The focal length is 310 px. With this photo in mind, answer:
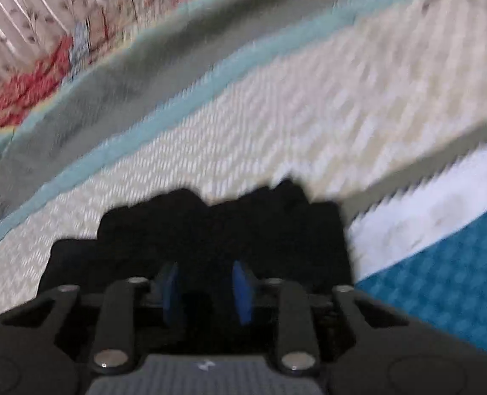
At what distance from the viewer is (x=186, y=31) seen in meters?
0.584

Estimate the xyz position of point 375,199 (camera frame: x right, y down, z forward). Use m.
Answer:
(0.099, 0.001, 0.222)

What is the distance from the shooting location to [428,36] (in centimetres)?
29.7

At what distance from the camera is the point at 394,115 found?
0.260 m

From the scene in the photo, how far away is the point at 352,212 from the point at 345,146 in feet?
0.234

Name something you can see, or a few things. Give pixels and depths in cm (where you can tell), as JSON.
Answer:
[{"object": "pants", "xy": [223, 225]}, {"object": "red floral quilt", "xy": [11, 98], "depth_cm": 94.9}]

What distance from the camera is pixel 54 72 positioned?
0.927 m

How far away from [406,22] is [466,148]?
24.3cm

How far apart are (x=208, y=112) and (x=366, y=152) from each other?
264 millimetres

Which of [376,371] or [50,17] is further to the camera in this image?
[50,17]

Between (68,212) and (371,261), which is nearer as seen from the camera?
(371,261)

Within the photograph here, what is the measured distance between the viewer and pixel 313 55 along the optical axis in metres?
0.400

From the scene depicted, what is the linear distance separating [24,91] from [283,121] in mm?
1109

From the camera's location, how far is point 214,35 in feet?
1.915

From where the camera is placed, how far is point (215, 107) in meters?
0.449

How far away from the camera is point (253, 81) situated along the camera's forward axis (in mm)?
433

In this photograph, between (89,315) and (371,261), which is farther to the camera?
(371,261)

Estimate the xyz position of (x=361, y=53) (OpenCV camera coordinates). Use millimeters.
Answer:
(151, -176, 346)
